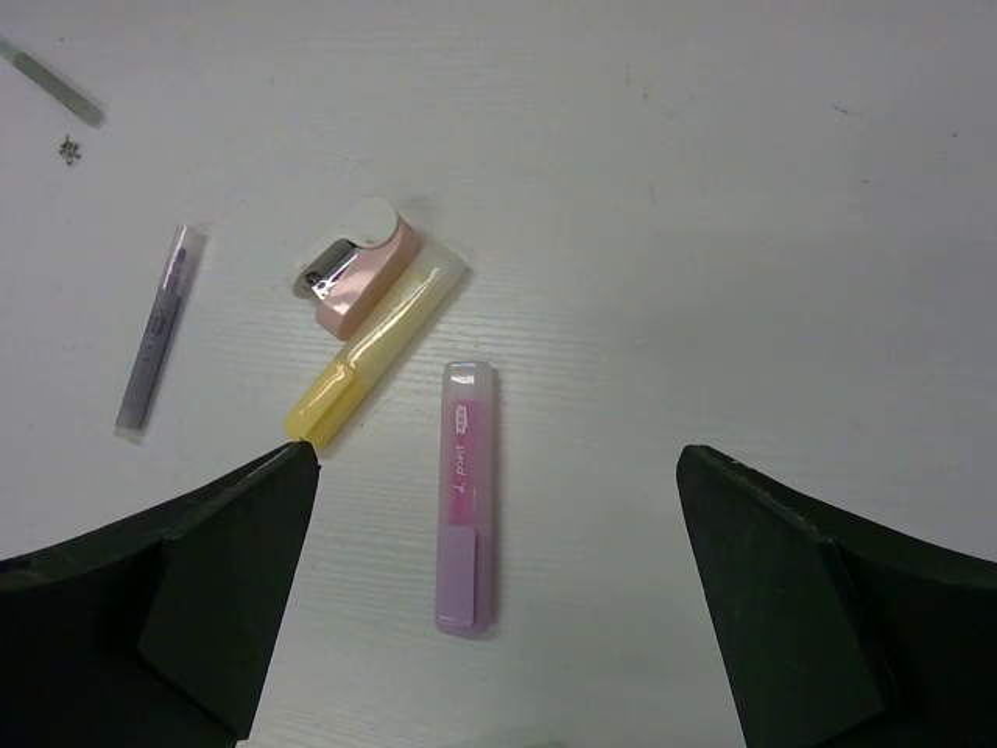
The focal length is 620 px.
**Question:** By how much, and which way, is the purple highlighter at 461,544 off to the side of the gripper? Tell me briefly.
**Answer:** Close to 0.013 metres left.

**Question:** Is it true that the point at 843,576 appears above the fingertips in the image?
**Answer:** No.

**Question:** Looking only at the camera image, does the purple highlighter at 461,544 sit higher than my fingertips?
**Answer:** No.

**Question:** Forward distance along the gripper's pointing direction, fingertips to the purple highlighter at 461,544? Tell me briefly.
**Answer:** About 0.032 metres along the axis.

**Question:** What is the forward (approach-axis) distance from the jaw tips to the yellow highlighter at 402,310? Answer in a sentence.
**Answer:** That'd be 0.129 metres.

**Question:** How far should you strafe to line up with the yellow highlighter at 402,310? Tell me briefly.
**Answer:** Close to 0.043 metres left.

